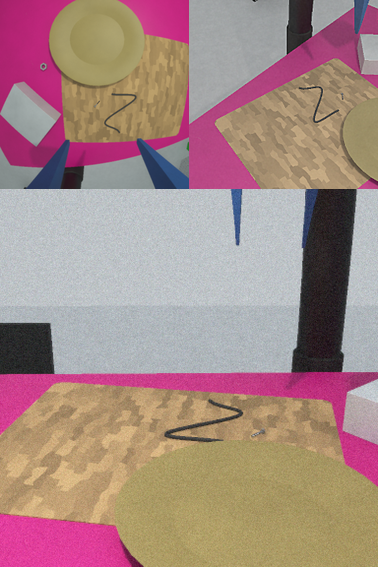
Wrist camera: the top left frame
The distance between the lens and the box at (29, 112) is 30.7 centimeters.
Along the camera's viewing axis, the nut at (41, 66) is 33.2 centimeters out.
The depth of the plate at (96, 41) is 32.0 centimeters.
